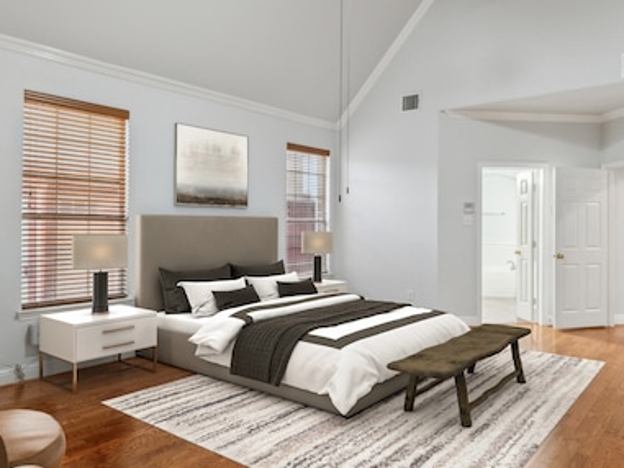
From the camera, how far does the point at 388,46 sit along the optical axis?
6485 mm

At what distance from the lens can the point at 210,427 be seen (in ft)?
10.4

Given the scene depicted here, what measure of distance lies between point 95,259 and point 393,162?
12.7 feet

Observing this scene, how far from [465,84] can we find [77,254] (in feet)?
14.6

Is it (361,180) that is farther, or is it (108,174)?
(361,180)

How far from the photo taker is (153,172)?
16.5 feet

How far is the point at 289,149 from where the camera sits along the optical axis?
256 inches

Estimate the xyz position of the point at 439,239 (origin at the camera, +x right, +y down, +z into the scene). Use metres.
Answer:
(1.55, 0.07, 6.08)

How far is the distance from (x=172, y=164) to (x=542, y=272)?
4.48 metres

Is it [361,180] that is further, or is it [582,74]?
[361,180]

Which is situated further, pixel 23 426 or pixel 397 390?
pixel 397 390

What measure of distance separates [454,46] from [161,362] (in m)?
4.73

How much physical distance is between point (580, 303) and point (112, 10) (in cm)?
582

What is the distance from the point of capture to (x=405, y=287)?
643 centimetres

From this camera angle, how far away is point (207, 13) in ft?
15.4

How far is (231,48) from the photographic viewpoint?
518 centimetres

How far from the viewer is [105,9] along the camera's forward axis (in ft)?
13.7

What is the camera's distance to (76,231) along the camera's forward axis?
450cm

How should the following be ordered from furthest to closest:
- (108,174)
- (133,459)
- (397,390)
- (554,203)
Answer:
(554,203) > (108,174) > (397,390) > (133,459)

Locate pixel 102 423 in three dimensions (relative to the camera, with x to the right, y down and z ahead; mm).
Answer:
(-1331, 1203, 3296)

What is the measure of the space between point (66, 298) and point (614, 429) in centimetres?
427

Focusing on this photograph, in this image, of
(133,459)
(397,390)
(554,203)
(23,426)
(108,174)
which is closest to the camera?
(23,426)

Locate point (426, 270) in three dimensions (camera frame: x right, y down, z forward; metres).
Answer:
(1.42, 0.45, 6.19)
